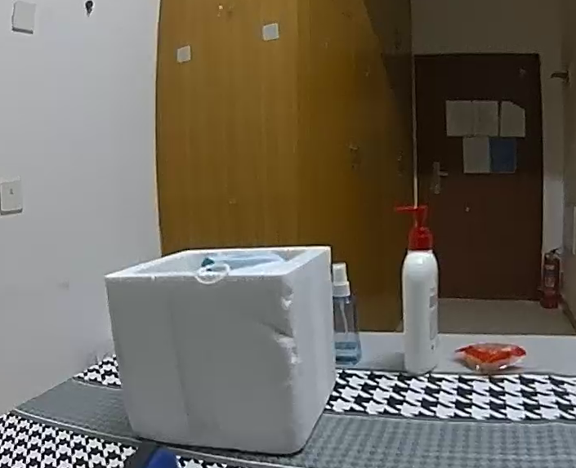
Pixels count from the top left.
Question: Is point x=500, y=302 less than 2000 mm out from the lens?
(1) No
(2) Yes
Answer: 1

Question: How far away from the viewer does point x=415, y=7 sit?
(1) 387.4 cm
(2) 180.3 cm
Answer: 1

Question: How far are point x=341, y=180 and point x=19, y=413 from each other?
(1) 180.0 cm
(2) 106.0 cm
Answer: 1

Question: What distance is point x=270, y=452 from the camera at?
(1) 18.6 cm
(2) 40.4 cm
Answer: 2

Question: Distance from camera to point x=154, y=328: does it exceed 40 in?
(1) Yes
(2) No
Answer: 2

